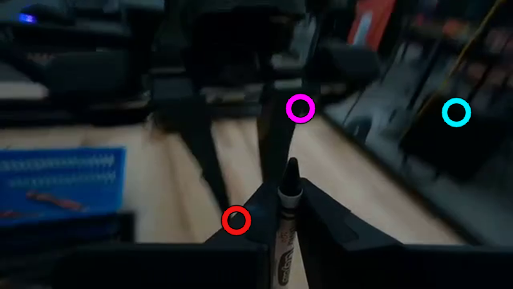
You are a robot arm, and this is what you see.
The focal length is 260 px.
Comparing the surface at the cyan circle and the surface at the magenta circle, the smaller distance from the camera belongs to the surface at the magenta circle.
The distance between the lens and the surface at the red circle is 2.7 inches.
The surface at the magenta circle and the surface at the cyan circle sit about 91.9 inches from each other.
